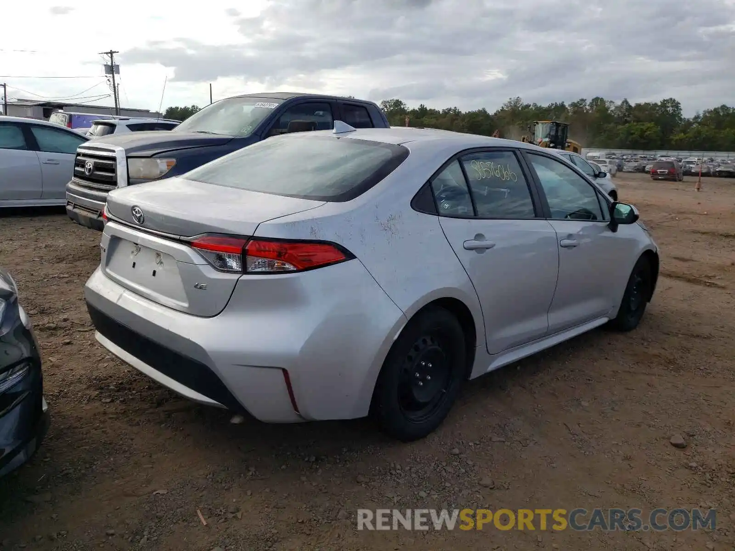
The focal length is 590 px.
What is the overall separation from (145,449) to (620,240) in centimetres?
358

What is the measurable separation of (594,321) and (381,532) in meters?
2.67

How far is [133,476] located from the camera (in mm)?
2695

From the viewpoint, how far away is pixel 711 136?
7181cm

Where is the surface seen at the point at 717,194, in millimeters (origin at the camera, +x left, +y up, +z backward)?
(-15701, 3639, -26641)

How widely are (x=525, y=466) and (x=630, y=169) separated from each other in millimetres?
53145

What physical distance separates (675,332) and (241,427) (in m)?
3.92

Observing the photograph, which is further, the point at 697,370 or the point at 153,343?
the point at 697,370

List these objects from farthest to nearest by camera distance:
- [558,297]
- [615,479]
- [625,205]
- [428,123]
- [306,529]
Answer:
[428,123] > [625,205] > [558,297] > [615,479] > [306,529]

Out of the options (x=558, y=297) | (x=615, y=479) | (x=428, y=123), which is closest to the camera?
(x=615, y=479)

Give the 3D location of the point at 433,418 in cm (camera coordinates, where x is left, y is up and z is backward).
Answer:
(-35, -76, -315)

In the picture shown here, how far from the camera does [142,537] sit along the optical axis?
233cm

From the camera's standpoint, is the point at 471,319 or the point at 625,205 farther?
the point at 625,205

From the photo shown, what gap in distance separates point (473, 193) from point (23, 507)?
2628 mm

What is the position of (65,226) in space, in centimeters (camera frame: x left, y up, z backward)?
(426, 70, -838)

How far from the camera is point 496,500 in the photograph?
2.71 m

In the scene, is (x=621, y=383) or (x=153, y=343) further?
(x=621, y=383)

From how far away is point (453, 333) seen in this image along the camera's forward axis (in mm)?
3107

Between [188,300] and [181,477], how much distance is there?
827 millimetres

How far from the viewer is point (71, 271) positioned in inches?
232

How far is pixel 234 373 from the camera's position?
96.2 inches

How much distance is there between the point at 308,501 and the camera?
2.62 m

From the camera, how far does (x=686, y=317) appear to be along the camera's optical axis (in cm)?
562
